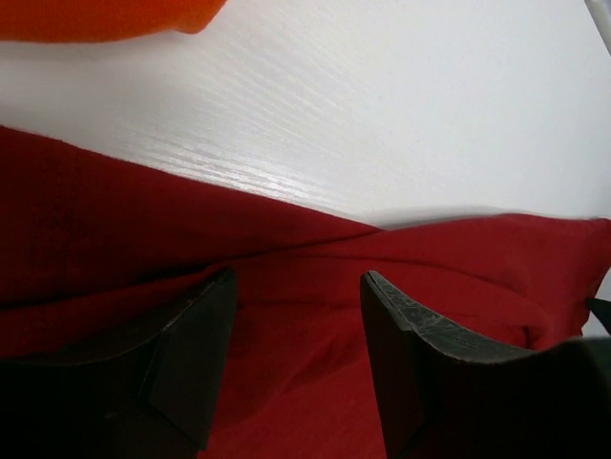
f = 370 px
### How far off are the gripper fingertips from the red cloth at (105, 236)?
2.7 inches

